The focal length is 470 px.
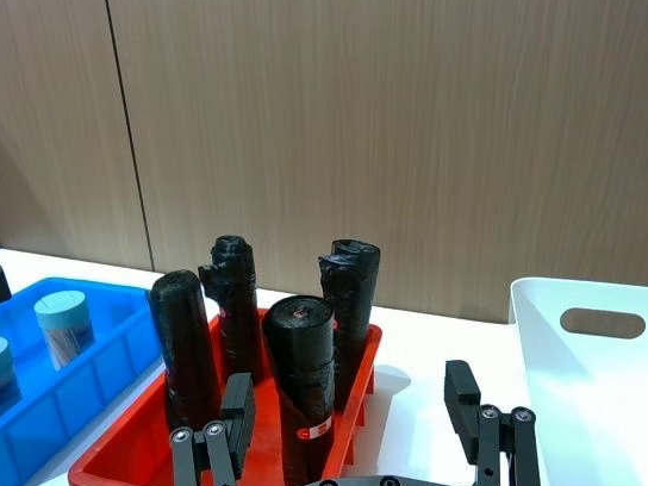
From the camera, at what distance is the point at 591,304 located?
462 millimetres

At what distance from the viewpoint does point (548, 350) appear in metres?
0.491

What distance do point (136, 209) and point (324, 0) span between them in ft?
1.398

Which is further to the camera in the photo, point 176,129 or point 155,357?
point 176,129

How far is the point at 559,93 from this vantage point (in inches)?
19.33

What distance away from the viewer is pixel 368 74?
1.809 ft

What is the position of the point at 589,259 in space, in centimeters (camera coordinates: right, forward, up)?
(31.4, 54.4, -1.9)

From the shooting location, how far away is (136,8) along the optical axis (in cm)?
62.0

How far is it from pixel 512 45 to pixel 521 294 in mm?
265

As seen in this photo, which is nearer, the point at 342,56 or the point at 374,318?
the point at 342,56

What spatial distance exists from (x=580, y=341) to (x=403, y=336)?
20.3 centimetres

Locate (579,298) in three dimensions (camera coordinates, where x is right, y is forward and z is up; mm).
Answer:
(257, 463, -56)

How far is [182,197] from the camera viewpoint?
2.317 ft

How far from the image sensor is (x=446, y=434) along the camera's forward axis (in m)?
0.440

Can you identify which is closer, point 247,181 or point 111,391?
point 111,391

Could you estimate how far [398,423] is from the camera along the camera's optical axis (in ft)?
1.493

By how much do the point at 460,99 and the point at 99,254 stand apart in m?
0.632
